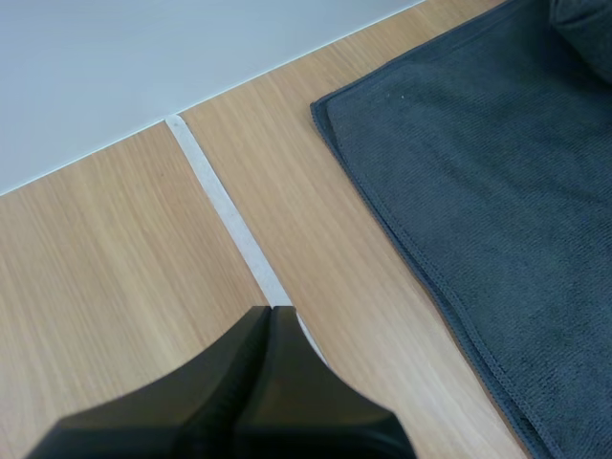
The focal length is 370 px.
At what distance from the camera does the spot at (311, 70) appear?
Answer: 26.8 cm
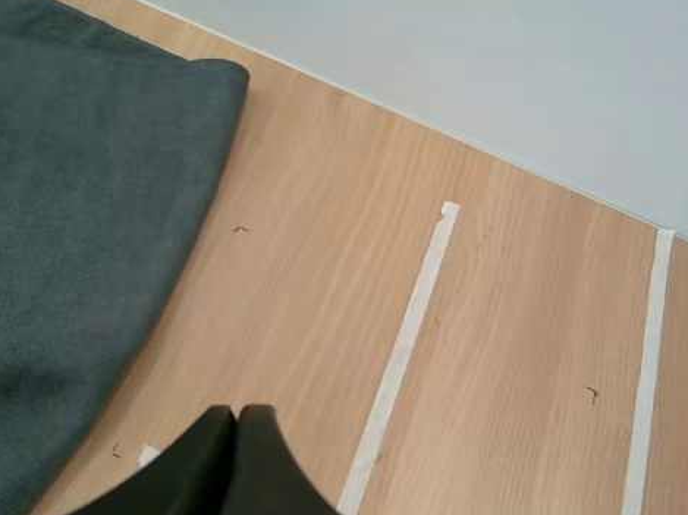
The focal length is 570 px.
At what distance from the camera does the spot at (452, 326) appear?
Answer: 38.2 cm
